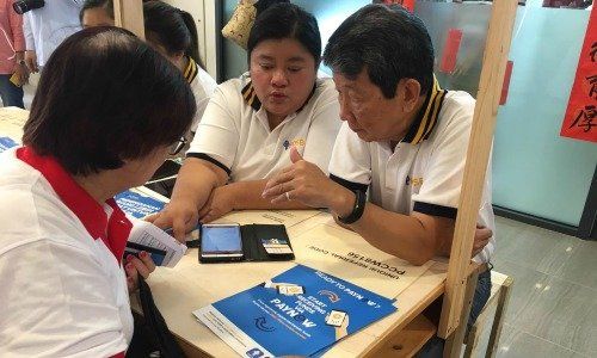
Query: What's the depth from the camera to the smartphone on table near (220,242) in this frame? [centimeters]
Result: Close to 122.9 cm.
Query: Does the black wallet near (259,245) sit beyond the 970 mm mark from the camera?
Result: yep
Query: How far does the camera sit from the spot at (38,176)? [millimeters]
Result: I'd estimate 878 mm.
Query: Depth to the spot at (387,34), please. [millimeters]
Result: Maybe 1175 mm.
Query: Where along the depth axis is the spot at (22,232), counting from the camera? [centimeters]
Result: Close to 83.4 cm.
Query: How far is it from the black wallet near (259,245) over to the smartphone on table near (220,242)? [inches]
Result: ~2.7 in
